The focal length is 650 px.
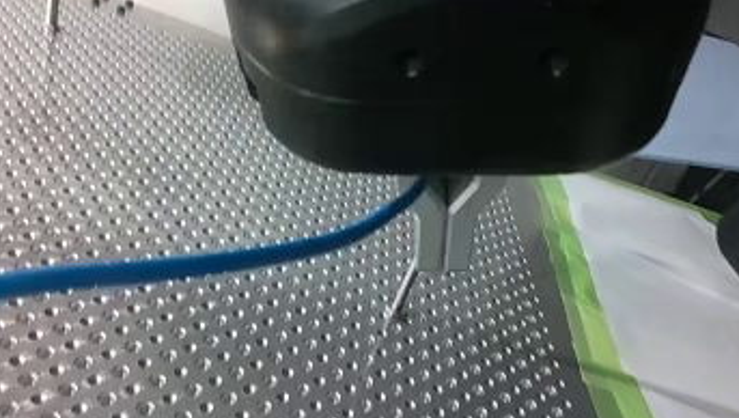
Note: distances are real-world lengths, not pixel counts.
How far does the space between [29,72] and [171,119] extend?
0.422 ft

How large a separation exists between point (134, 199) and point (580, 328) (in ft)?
1.237

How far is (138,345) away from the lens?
385 millimetres

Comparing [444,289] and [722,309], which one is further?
[722,309]

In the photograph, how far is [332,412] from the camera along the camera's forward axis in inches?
15.24

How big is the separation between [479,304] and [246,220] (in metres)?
0.200

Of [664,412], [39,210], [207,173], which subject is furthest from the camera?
[207,173]

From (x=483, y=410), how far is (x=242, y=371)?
6.33 inches

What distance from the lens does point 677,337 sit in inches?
23.81

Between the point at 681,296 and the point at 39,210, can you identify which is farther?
the point at 681,296

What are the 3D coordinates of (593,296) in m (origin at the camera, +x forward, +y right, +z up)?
(0.606, 0.210, -0.082)

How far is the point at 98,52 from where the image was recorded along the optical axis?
688mm

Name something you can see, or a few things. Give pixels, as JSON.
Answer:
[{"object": "blue cable", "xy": [199, 263]}]

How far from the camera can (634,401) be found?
1.614ft

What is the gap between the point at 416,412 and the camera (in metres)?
0.409

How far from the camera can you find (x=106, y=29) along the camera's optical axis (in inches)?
29.31

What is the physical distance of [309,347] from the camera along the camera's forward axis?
1.416ft

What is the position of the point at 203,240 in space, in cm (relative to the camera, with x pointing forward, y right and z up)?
(48.6, -12.2, -2.3)
